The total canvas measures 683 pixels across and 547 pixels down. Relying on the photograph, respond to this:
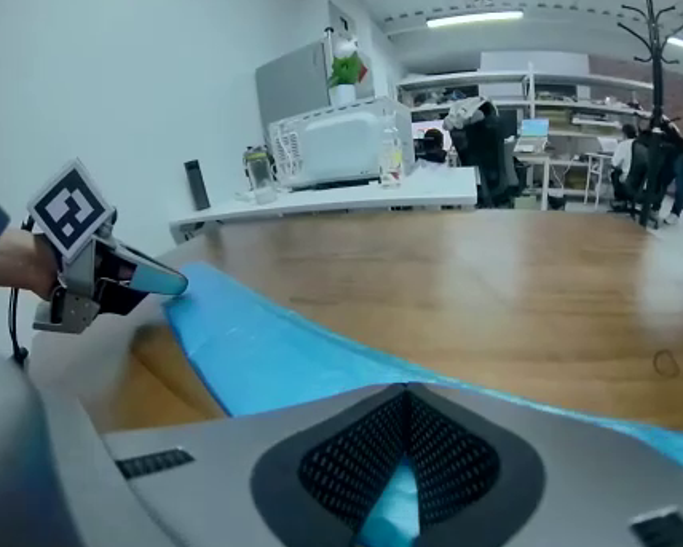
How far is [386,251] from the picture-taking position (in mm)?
307

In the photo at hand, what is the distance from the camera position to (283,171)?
33.41 inches

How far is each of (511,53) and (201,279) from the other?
4.716m

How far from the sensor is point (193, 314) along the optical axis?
0.244m

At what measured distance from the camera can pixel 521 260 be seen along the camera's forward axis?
0.210 m

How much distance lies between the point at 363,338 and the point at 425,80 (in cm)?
379.3

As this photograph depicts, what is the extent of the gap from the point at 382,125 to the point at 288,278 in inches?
21.76

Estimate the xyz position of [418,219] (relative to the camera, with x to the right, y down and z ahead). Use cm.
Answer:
(13.0, -9.4, 38.9)

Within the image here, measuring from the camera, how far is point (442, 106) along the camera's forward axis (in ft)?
8.597

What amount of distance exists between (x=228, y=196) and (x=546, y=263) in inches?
54.81

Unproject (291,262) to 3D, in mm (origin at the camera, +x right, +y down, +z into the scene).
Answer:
(-71, -15, 344)

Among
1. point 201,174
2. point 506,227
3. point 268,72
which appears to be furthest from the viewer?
point 268,72

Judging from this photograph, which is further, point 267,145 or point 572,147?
point 572,147

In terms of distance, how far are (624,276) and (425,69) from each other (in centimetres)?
480.9

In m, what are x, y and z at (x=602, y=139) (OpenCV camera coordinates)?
(3.018, -1.654, 1.540)

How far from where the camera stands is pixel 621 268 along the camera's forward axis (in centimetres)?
14.2

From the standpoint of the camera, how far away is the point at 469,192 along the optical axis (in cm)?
42.8

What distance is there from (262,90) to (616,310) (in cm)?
170.2

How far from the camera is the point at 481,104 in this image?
1.250 meters

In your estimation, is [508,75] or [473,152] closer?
[473,152]

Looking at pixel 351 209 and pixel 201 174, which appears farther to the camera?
pixel 201 174

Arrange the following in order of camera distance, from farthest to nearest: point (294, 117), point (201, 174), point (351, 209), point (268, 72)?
point (268, 72), point (201, 174), point (294, 117), point (351, 209)

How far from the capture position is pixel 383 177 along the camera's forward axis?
0.572m
